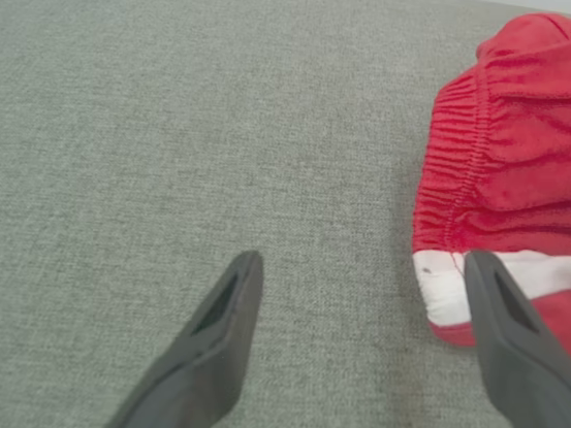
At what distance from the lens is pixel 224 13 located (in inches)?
11.89

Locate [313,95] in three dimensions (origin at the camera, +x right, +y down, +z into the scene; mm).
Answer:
(13, -55, 235)

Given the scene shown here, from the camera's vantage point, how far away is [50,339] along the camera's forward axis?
0.491 feet

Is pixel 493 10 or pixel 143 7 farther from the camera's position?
pixel 493 10

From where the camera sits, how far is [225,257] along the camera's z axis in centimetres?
16.8

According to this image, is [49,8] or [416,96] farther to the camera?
[49,8]

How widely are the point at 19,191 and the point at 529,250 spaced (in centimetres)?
17.6

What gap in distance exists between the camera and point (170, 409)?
0.237 feet

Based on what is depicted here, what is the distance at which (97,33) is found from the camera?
10.91 inches

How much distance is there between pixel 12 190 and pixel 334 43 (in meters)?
0.172

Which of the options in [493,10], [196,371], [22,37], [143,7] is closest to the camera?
[196,371]

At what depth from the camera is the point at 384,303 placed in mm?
155

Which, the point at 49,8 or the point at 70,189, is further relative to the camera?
the point at 49,8

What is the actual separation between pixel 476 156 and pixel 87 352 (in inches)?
5.00

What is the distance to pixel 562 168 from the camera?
0.142 meters

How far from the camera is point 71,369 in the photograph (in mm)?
144

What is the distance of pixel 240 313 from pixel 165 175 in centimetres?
11.3

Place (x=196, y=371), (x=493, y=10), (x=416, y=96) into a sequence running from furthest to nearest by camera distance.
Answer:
(x=493, y=10)
(x=416, y=96)
(x=196, y=371)

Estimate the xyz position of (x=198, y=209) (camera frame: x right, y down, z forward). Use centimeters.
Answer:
(-3.0, -0.1, 18.3)

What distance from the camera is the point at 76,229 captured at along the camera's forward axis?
0.177 m

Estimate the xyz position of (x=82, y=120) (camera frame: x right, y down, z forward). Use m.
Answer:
(-0.082, -0.038, 0.218)

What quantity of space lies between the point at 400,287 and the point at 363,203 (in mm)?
38

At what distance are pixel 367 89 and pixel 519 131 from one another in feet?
0.350
